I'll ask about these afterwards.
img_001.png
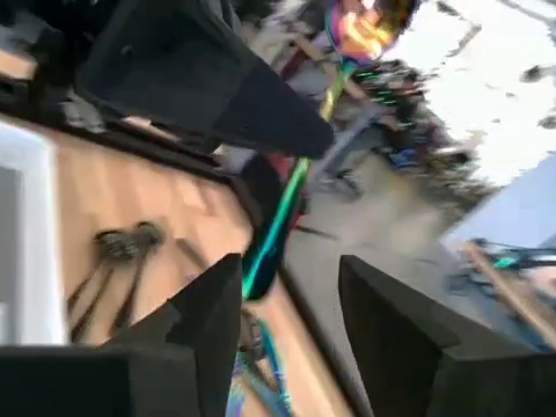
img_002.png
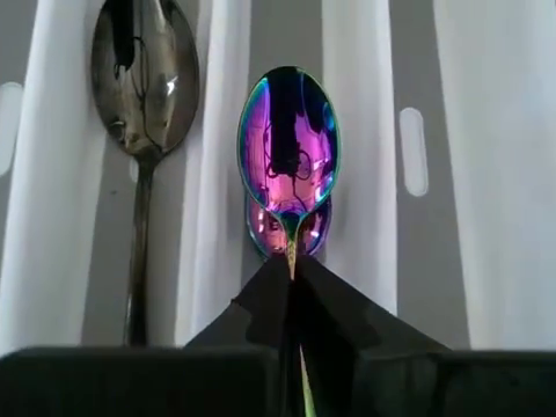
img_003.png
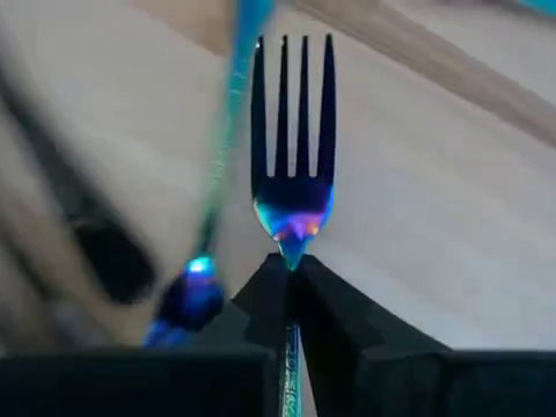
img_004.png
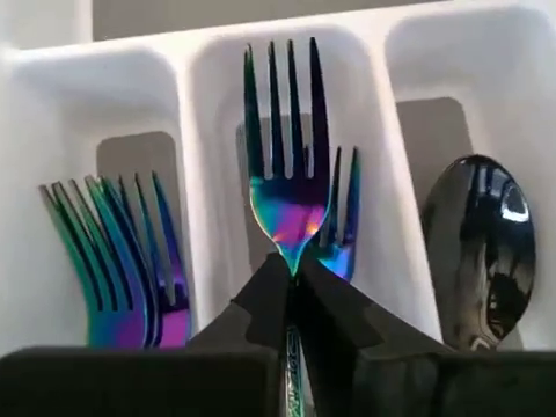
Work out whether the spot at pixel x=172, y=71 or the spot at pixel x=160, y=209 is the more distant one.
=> The spot at pixel x=160, y=209.
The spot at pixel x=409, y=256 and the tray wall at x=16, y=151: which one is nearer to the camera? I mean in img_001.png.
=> The tray wall at x=16, y=151.
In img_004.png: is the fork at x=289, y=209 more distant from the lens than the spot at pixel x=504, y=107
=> No.
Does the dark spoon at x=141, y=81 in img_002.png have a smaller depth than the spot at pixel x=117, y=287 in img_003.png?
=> No.
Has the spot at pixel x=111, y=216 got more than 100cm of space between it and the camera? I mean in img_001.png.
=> No.
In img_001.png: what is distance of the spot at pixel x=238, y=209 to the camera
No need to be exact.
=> Roughly 74cm.
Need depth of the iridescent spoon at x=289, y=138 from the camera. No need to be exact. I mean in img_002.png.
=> Roughly 11cm.
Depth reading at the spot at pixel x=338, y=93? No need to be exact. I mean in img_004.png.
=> Roughly 13cm.
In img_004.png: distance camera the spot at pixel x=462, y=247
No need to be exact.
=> Roughly 12cm.
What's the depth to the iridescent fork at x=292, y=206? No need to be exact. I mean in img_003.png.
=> Roughly 11cm.
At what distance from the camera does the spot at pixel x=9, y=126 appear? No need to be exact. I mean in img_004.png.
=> Roughly 12cm.
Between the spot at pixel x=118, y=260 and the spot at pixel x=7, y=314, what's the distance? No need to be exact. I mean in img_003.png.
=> Roughly 4cm.
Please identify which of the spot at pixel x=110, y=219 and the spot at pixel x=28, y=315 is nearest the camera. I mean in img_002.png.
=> The spot at pixel x=28, y=315.
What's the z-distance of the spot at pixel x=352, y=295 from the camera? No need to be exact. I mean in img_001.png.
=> Roughly 9cm.
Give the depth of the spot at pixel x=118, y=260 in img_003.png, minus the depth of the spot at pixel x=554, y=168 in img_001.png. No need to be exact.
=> -339cm.
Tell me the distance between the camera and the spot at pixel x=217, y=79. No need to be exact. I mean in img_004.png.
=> Roughly 13cm.
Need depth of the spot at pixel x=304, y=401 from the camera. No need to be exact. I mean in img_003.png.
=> Roughly 12cm.
